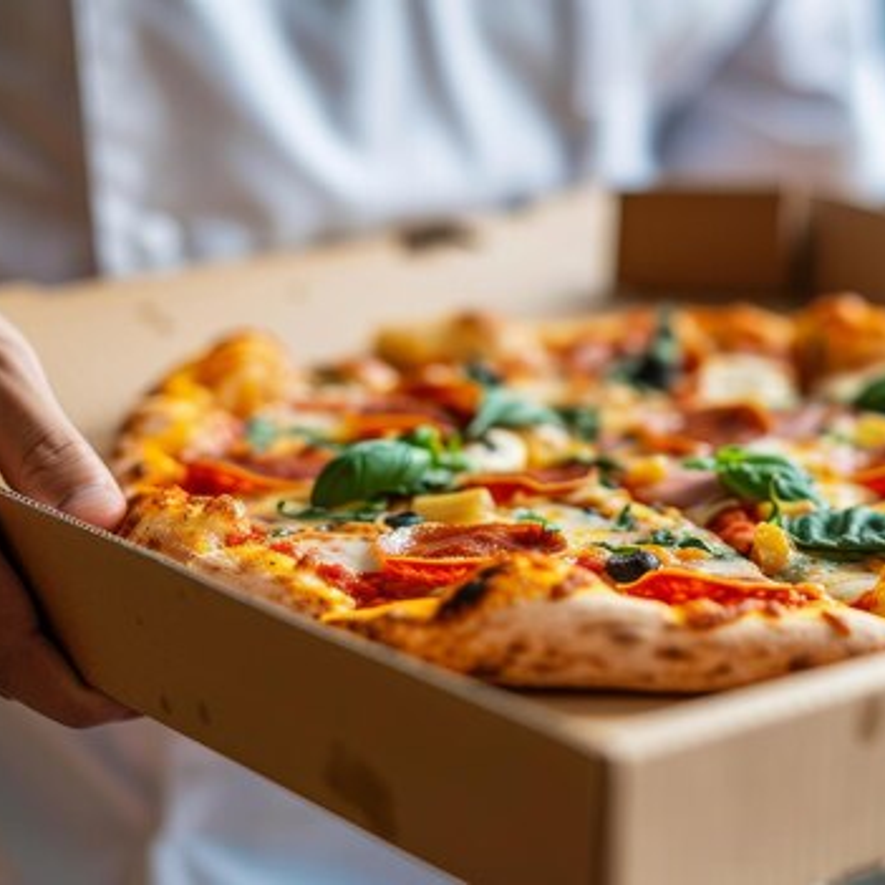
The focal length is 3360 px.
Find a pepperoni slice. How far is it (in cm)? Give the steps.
Position in the image: (439, 558)
Edges: (336, 583), (558, 533)
Size in pixels = sqrt((558 - 336)^2 + (583 - 533)^2) = 228 px
Actual size: about 5.2 cm
Depth = focal length * actual size / size in pixels = 3360 * 5.2 / 228 = 76.6 cm
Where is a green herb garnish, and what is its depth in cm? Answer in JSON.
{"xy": [876, 533], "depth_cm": 79.1}
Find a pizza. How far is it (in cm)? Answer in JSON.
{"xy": [709, 487], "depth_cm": 84.3}
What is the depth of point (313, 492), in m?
0.827
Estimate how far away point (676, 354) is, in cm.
98.8
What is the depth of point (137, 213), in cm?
96.4
